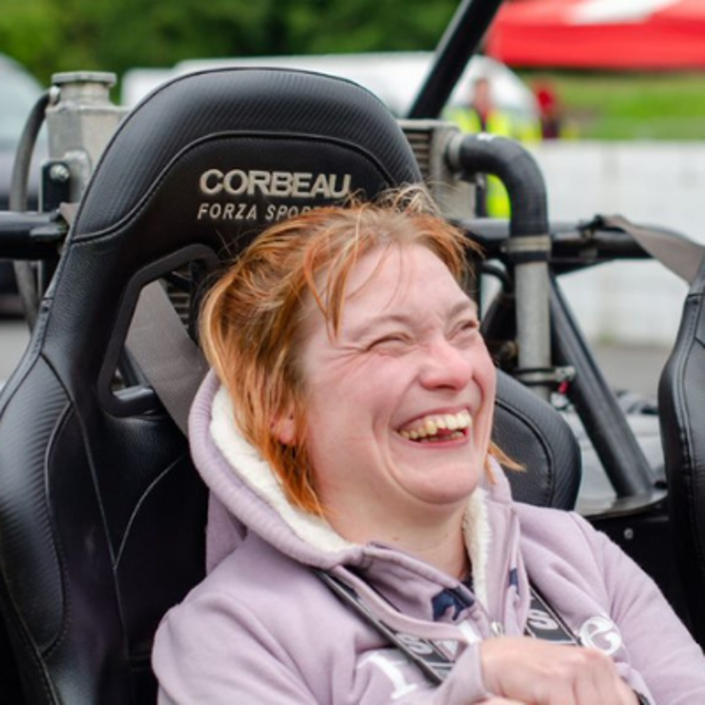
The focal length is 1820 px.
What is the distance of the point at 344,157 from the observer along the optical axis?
2406mm

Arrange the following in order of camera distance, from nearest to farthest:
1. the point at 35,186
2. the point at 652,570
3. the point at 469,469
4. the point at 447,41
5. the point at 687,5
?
the point at 469,469
the point at 652,570
the point at 447,41
the point at 35,186
the point at 687,5

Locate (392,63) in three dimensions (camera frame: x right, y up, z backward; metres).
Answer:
(0.38, 2.72, -17.14)

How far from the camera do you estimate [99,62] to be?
109ft

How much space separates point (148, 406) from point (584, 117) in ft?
94.9

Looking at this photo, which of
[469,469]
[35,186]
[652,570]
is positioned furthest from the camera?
[35,186]

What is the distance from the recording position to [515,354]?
327 centimetres

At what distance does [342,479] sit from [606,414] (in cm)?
124

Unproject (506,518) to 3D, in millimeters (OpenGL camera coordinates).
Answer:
(189, -205, -2236)

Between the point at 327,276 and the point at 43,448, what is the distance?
0.38 meters

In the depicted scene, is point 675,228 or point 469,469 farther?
point 675,228

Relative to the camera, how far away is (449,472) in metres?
2.02

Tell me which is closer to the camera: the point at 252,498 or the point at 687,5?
the point at 252,498

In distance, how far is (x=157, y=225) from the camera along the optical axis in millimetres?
2246

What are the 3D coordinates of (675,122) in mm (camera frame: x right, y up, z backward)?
(4102, 2920, -23094)

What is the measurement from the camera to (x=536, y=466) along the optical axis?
249 centimetres

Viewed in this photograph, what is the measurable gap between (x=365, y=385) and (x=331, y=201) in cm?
45

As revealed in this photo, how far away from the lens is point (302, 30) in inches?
1293

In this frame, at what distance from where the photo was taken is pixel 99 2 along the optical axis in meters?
34.0

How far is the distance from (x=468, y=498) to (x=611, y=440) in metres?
1.10

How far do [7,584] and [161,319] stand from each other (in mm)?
481

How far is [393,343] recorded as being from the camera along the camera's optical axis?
2066 millimetres

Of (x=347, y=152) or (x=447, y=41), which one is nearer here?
(x=347, y=152)
